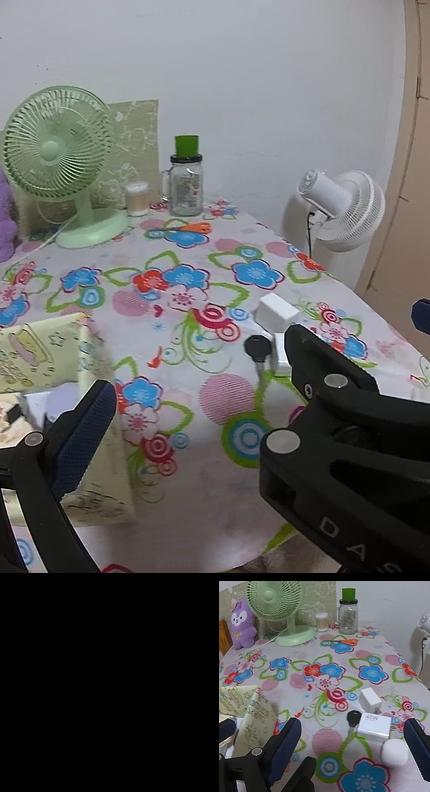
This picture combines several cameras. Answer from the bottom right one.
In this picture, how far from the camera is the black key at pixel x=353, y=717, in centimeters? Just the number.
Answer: 29.8
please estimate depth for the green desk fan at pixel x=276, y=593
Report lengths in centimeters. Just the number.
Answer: 39.2
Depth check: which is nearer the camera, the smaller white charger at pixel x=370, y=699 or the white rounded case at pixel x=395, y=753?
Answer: white rounded case
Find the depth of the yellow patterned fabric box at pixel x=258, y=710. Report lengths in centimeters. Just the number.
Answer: 24.0
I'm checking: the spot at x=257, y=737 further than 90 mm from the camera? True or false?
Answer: true
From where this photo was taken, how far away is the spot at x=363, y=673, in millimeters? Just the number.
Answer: 399
